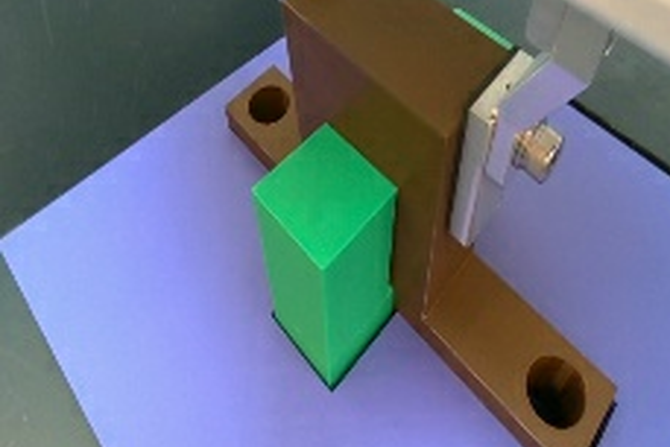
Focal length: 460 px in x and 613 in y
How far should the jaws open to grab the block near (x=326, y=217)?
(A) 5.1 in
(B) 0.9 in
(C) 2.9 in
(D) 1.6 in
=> (D)
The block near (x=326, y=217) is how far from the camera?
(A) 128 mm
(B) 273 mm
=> (A)
